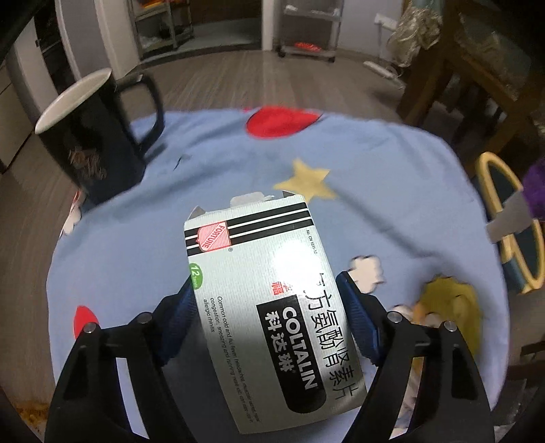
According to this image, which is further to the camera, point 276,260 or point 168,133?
point 168,133

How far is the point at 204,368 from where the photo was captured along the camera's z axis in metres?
0.108

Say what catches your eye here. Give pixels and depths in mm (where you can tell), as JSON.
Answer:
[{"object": "blue blanket", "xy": [375, 163], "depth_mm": 200}, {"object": "black mug", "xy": [92, 139]}]

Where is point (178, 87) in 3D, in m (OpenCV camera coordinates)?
(-0.428, -0.639, 0.767)

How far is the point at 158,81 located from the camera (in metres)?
0.835

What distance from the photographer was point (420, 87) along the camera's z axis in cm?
49.5

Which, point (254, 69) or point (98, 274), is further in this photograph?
point (254, 69)

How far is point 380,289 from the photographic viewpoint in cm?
14.0

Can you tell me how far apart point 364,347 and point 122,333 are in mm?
100

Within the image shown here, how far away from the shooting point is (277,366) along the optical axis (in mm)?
77

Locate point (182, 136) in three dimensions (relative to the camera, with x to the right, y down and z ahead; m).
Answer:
(-0.094, -0.092, 0.197)

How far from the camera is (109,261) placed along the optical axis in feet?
0.453

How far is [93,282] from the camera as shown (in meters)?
0.128

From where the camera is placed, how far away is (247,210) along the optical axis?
10.9cm

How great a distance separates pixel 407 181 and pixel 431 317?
0.141 m

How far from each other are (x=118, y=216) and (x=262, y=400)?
18.3 cm

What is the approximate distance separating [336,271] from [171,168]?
0.175 meters

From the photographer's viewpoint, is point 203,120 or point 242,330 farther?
point 203,120
